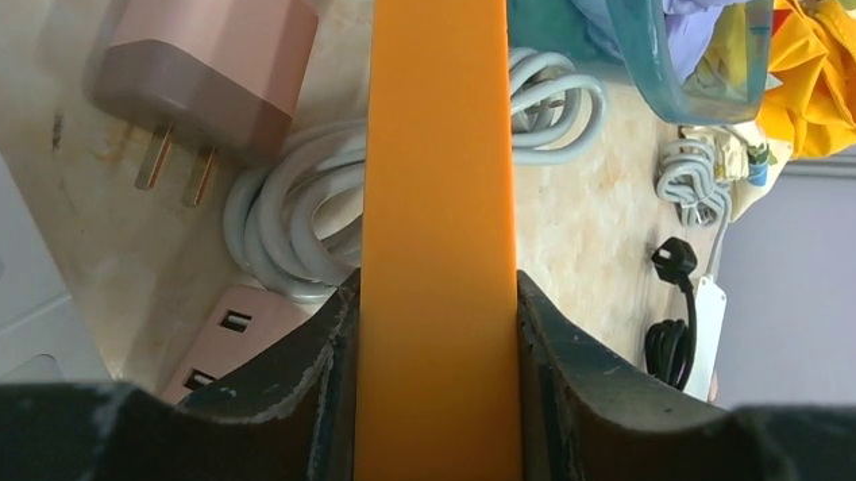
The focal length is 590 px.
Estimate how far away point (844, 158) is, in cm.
88.3
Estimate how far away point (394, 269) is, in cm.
11.7
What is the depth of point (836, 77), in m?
0.565
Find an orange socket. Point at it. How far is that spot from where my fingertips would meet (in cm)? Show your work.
Where the fingertips would meet: pixel (440, 284), depth ≈ 14.9 cm
Orange socket: pixel (435, 156), depth ≈ 12.4 cm
Forward = object depth − fingertip depth = 12.4 − 14.9 = -2.5 cm
Right of the fingertips ≈ -0.1 cm
Down from the fingertips ≈ -3.0 cm
Straight-line distance = √(forward² + right² + down²) = √((-2.5)² + (-0.1)² + (-3.0)²) = 3.9 cm
